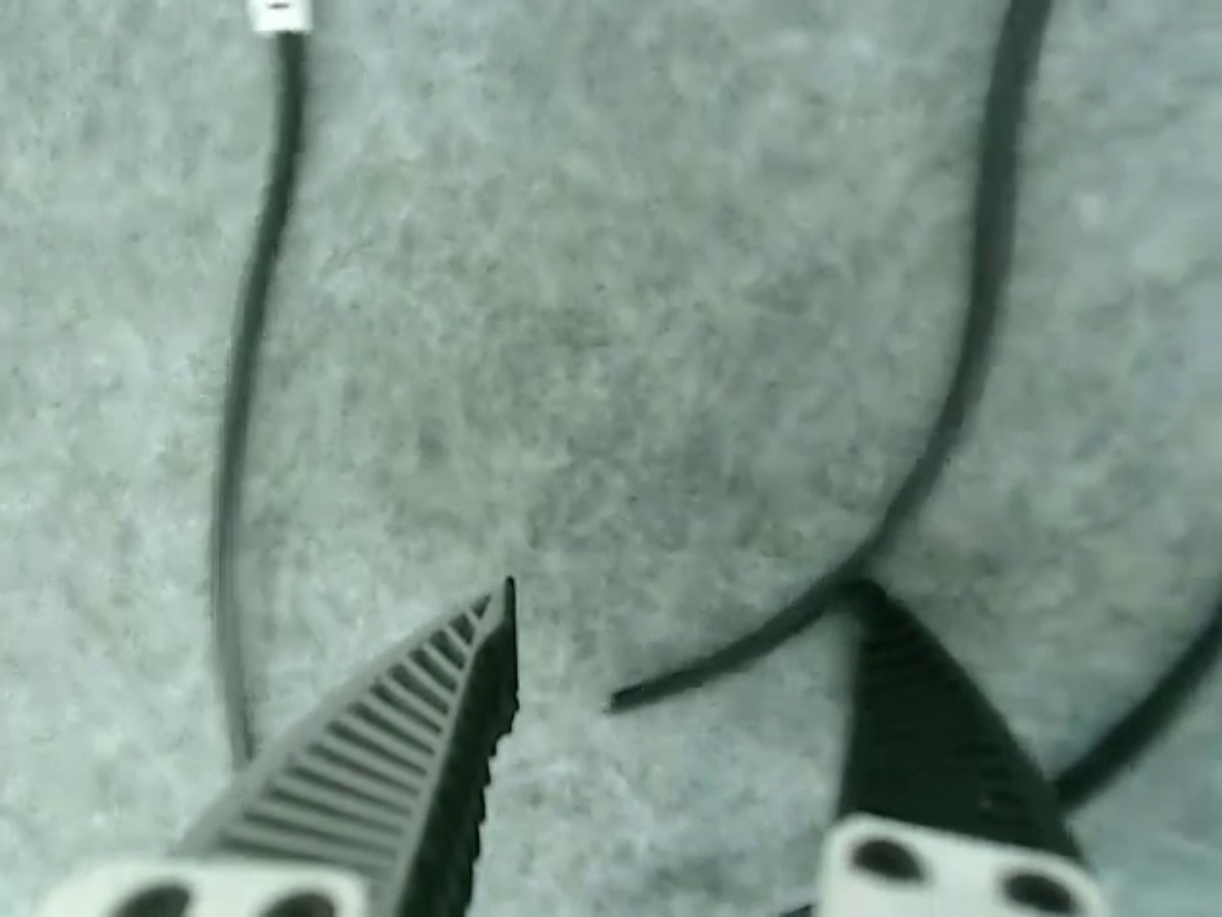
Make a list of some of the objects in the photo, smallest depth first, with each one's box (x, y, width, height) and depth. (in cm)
- black cable: [609, 0, 441, 713]; 10.4 cm
- black cable: [1054, 600, 168, 210]; 11.0 cm
- black cable: [210, 34, 96, 734]; 15.7 cm

